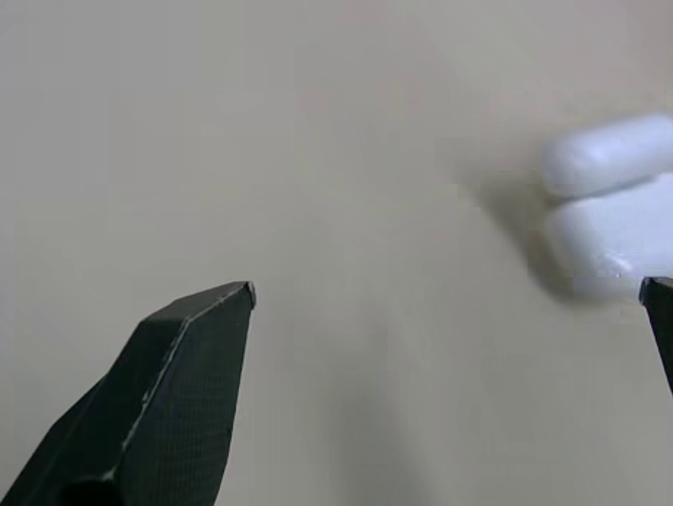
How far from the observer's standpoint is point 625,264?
161 mm

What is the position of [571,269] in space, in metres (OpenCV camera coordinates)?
(0.072, 0.005, 0.171)

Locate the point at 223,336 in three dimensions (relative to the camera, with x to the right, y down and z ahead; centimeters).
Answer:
(-1.7, 1.2, 8.7)

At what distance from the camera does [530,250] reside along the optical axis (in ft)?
0.610

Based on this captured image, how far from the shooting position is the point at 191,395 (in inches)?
2.88

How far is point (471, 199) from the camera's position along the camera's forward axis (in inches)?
7.72

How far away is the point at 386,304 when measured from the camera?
0.174 m

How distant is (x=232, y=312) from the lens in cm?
9.1

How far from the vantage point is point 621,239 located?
16.5 cm

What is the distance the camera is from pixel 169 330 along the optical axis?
0.073m

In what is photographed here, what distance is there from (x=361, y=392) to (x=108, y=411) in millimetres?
101

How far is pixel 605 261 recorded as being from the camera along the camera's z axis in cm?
16.3

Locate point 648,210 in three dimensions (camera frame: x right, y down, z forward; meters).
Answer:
(0.097, -0.013, 0.170)
